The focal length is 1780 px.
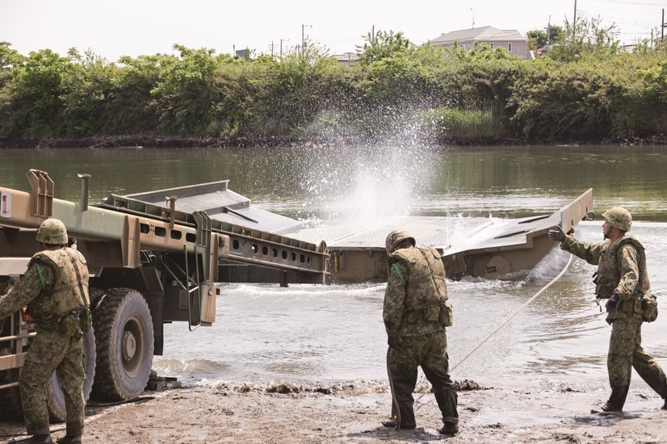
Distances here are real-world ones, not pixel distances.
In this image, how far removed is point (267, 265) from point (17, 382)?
5.92m

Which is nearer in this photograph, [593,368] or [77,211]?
[77,211]

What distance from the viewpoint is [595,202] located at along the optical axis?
1921 inches

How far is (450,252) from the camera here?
28292 millimetres

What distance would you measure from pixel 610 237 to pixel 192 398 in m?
3.88

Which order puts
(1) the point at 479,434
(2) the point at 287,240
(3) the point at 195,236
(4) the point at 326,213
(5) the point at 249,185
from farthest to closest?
(5) the point at 249,185 > (4) the point at 326,213 > (2) the point at 287,240 > (3) the point at 195,236 > (1) the point at 479,434

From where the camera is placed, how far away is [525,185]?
6216cm

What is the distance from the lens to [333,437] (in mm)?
12438

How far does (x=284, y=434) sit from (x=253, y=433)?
0.78 feet

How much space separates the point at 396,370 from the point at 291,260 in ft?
22.1

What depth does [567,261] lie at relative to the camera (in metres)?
32.2

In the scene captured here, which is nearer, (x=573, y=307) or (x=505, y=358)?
(x=505, y=358)

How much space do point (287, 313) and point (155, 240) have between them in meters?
10.1

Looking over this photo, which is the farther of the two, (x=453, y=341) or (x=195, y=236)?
(x=453, y=341)

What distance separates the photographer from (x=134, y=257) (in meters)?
14.3

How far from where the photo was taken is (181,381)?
17262 mm

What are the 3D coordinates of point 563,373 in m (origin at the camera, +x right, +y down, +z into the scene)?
(2.30, 1.51, 17.82)

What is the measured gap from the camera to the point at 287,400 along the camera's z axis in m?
15.2

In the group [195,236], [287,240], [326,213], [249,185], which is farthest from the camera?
[249,185]

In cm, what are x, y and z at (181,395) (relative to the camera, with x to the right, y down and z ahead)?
(-133, 151, 1554)

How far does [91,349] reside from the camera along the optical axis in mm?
13586

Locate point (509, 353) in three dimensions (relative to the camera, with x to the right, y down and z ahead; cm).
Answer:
(194, 146, 1971)

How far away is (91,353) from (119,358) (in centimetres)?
89
